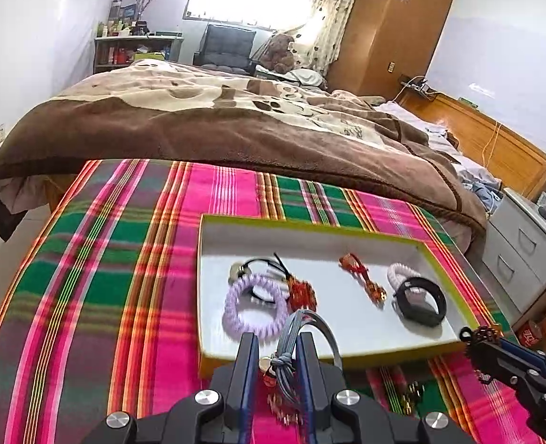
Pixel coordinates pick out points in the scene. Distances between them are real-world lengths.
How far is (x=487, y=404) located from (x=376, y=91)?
2.39 metres

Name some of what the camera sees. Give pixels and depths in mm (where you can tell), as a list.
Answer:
- black band (420, 302)
- pink coil bracelet (401, 272)
- plaid cloth (116, 266): 236 mm
- grey-blue cord necklace (289, 337)
- lilac coil bracelet (255, 309)
- brown blanket (235, 123): 811 mm

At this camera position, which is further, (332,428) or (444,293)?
(444,293)

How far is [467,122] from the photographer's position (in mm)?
1522

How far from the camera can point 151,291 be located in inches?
8.87

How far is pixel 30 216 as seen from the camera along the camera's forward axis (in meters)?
0.80

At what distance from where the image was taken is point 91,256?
23.5cm

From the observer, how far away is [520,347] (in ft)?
0.43

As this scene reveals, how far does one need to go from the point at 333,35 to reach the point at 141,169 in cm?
282.7

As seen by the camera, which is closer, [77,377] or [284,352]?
[284,352]

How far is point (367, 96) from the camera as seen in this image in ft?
7.05

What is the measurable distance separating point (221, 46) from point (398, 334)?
2820 mm

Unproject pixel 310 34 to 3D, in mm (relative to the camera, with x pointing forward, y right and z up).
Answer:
(2461, 354, 1888)

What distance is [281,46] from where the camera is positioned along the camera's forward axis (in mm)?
2420

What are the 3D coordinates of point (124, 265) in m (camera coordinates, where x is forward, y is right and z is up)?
(0.238, -0.135, -0.036)

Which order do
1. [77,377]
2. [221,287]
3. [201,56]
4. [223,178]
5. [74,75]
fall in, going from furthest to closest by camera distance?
[201,56]
[74,75]
[223,178]
[221,287]
[77,377]

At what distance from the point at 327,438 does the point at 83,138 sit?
0.76 m

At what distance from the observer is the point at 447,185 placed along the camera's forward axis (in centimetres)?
96.0
